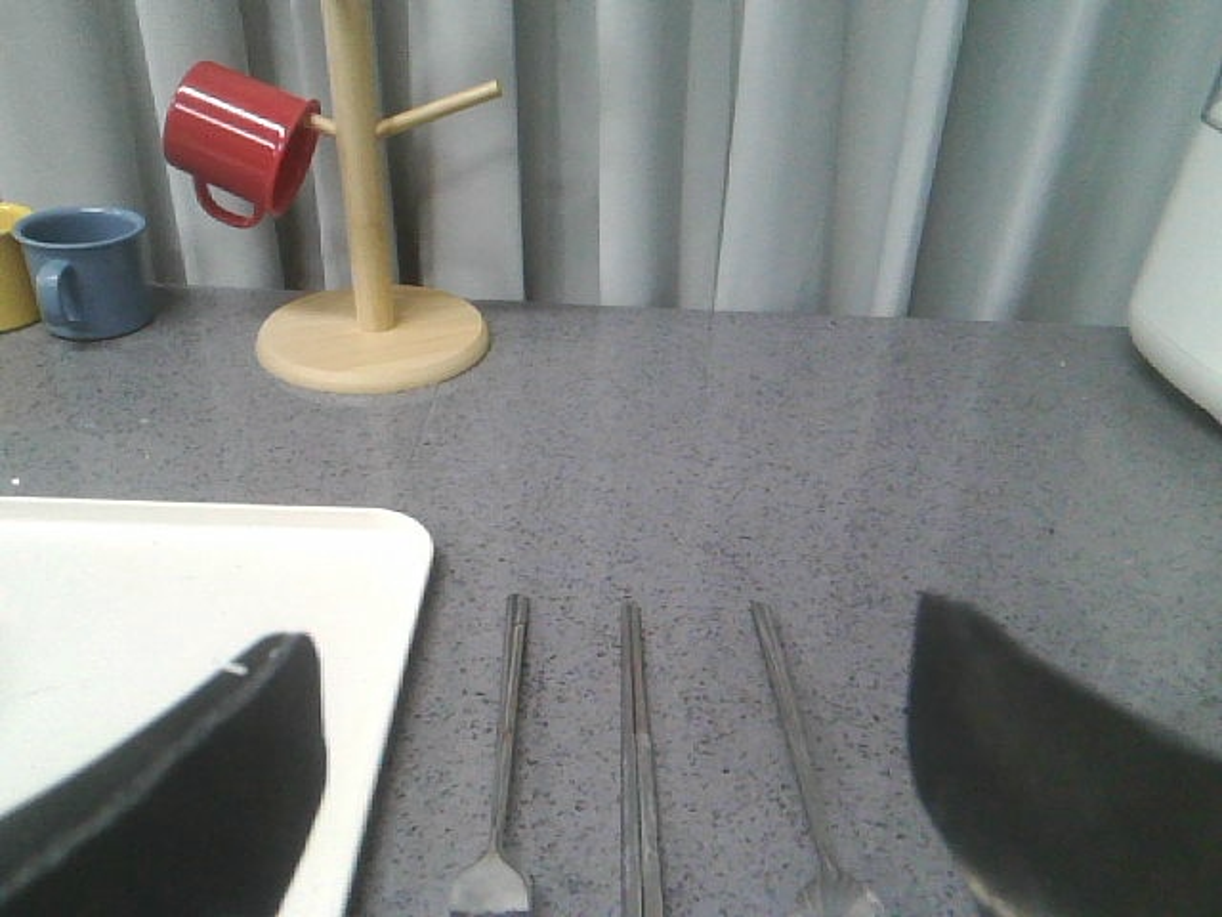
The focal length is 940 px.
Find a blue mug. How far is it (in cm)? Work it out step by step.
Pixel: (83, 249)
Opposite edges: (77, 207), (90, 338)
Size in pixels = √((90 - 77)² + (338 - 207)²) = 132 px
True size ≈ 8.9 cm
Distance from the camera = focal length × true size / size in pixels = 940 × 8.9 / 132 = 63.4 cm
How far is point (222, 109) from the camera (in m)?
0.53
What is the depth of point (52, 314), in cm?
58.9
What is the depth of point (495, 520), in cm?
46.3
